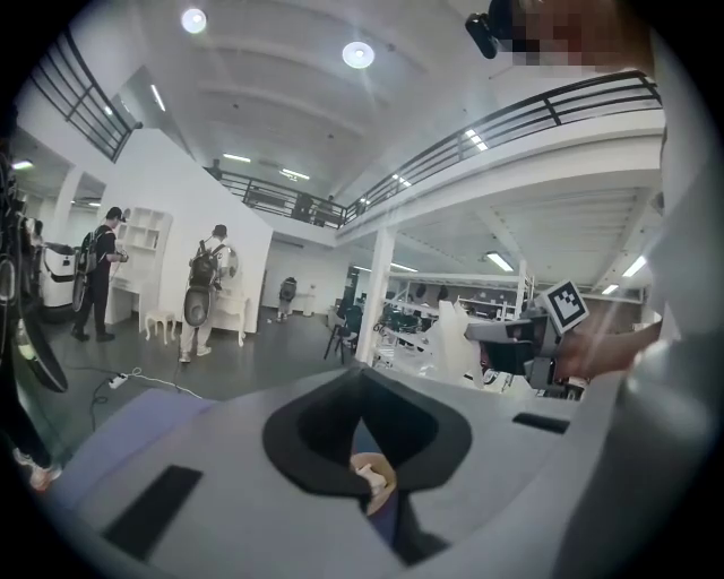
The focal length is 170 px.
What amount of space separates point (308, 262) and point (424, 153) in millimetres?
4371

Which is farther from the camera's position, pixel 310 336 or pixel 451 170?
pixel 310 336

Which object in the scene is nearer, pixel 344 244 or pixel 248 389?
pixel 248 389

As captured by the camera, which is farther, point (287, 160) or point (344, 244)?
point (287, 160)

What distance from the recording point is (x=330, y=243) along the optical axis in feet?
16.117

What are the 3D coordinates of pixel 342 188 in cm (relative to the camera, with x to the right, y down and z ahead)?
(-78.3, -390.3, 610.9)

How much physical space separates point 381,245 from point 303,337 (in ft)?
8.278

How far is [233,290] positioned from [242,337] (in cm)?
84.0

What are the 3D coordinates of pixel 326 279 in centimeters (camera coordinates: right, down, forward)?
(-120.5, -26.4, 565.5)

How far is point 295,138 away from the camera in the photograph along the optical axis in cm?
437.6

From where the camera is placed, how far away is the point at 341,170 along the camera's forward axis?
5.888 meters

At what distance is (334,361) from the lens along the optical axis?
2.704m

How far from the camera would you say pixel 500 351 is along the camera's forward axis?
217 mm

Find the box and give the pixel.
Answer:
(372, 476)

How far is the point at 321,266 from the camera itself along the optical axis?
555.3 centimetres

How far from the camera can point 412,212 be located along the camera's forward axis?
2.255 metres

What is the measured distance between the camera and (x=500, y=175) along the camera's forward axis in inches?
46.95

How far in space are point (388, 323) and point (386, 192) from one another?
2873mm
